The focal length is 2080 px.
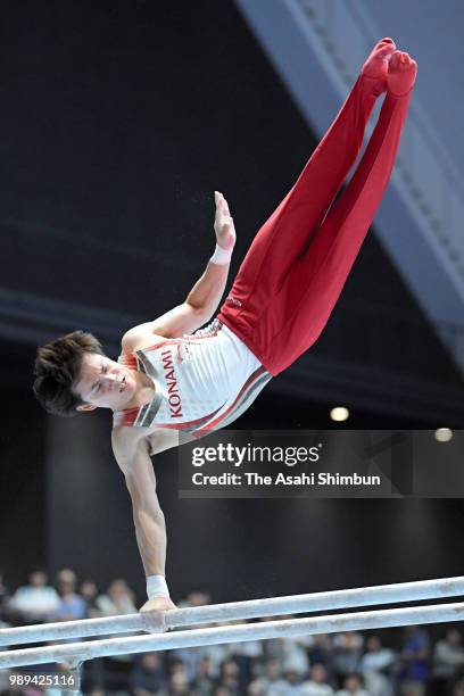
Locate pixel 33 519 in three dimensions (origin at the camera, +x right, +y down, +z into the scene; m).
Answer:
(-1.68, 1.45, 17.69)

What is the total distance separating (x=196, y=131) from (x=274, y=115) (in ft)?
2.29

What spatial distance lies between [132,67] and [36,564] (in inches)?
169

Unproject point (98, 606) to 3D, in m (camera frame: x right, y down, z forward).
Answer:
(-1.09, 2.10, 16.95)

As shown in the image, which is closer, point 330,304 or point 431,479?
point 330,304

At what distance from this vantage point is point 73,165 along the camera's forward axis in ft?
58.6

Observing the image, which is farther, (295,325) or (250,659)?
(250,659)

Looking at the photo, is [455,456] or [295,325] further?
[455,456]

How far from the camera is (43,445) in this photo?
18040mm

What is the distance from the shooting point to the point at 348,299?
18929 millimetres

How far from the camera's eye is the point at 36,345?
17427 millimetres

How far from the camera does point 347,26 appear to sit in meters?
17.3

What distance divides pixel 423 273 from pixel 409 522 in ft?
7.35

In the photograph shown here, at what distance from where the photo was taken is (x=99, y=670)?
642 inches

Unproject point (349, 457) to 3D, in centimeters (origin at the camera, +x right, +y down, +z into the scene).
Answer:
(101, 94, 1783)

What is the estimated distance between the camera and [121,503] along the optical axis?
1830cm

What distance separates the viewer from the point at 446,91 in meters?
18.4

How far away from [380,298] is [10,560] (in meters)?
4.20

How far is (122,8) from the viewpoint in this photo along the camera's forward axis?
58.3ft

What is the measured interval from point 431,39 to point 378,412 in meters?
3.30

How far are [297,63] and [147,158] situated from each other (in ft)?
5.01
